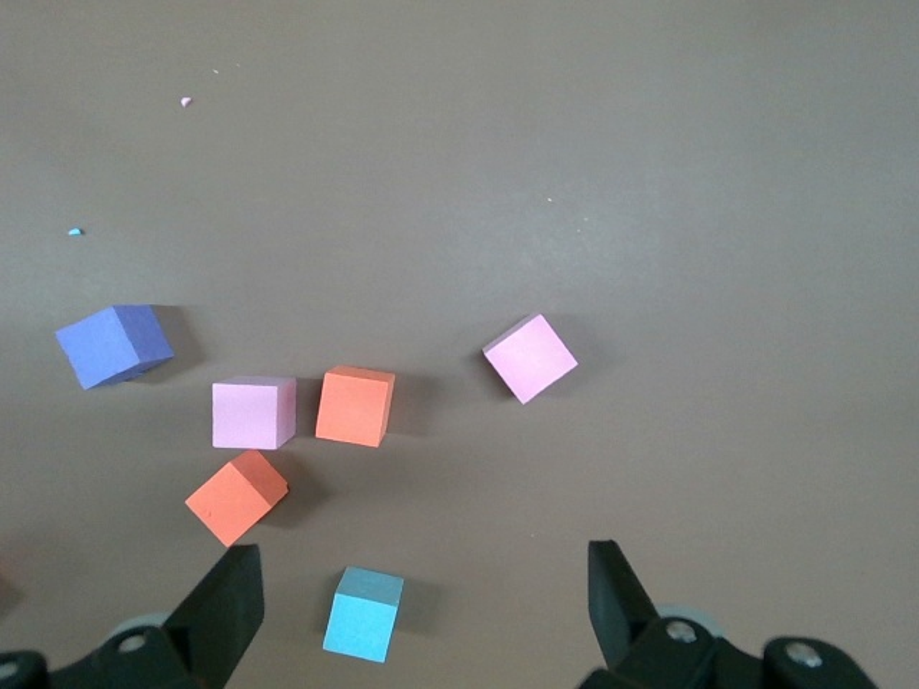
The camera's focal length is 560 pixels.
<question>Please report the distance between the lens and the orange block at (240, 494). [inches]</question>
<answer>20.4 inches</answer>
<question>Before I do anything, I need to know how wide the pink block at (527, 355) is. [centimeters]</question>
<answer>6.3 centimeters</answer>
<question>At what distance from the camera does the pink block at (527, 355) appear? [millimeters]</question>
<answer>507 millimeters</answer>
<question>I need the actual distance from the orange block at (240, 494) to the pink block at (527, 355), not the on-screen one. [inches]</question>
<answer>11.7 inches</answer>
